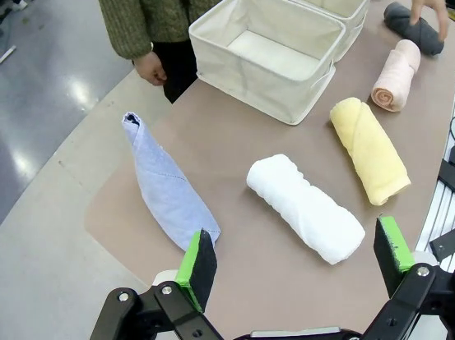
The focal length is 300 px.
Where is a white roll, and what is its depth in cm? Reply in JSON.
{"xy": [326, 227], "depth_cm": 45.6}
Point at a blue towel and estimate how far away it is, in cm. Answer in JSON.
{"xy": [170, 198], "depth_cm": 44.3}
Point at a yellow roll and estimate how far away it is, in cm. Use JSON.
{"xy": [379, 167], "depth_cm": 51.1}
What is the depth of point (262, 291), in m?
0.471
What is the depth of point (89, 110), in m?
1.705
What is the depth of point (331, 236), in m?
0.449
